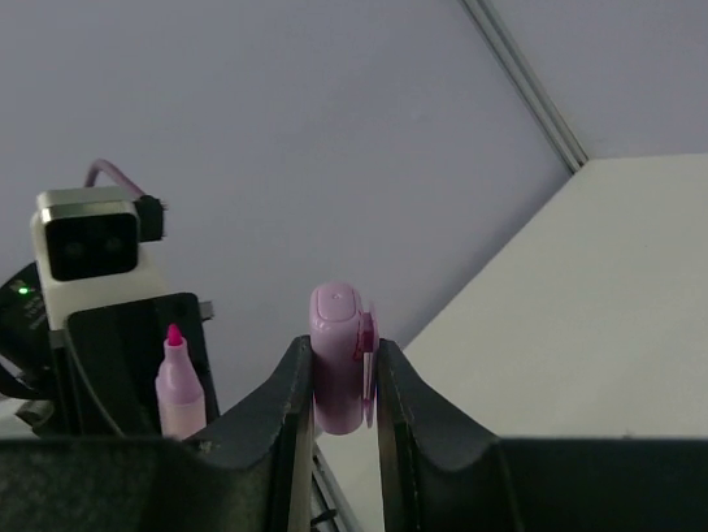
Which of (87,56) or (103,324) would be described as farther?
(87,56)

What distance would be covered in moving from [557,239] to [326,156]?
391 millimetres

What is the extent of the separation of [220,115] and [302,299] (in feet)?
1.023

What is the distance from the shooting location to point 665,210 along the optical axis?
691 mm

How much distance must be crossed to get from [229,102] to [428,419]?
0.751 m

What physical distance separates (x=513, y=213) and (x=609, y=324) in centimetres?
37.3

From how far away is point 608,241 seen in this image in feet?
2.382

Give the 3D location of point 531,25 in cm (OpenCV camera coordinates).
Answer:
(27.6, -37.2, 79.5)

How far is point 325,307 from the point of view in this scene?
0.135m

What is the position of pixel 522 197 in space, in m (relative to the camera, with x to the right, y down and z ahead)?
(0.311, -0.126, 0.939)

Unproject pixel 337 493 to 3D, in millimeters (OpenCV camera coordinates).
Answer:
(-24, 321, 706)

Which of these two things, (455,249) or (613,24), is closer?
(613,24)

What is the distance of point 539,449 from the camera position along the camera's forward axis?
0.034m

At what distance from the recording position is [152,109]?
2.391ft

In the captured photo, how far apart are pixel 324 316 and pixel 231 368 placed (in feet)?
2.404

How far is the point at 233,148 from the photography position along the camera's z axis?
2.528ft

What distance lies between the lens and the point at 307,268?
0.836m

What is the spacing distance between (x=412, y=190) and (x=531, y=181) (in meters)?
0.240

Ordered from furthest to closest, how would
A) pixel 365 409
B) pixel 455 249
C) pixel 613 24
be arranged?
pixel 455 249 → pixel 613 24 → pixel 365 409

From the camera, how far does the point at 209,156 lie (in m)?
0.762

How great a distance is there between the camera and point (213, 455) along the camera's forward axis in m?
0.068

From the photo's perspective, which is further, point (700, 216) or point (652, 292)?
point (700, 216)

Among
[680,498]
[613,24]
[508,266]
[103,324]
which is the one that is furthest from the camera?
[508,266]
